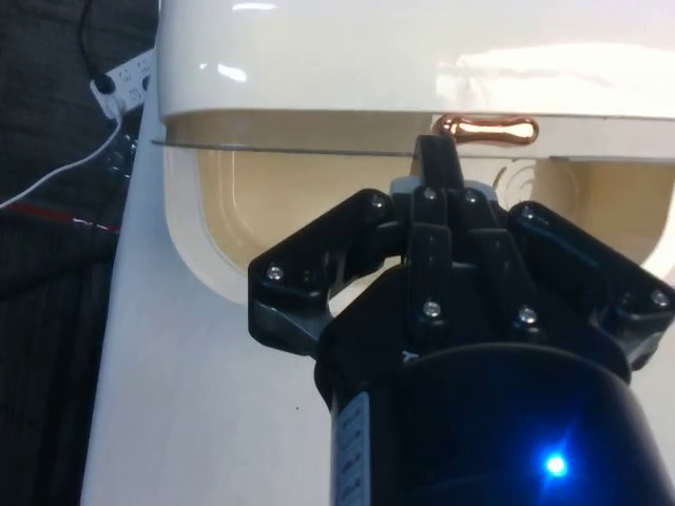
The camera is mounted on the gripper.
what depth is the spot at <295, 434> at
Close to 59.2cm.
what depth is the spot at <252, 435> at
Close to 59.2cm.
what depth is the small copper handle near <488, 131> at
Close to 28.0cm.
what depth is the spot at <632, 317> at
Close to 15.1cm.
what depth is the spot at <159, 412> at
Close to 59.0cm.
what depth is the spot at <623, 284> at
Close to 15.9cm.
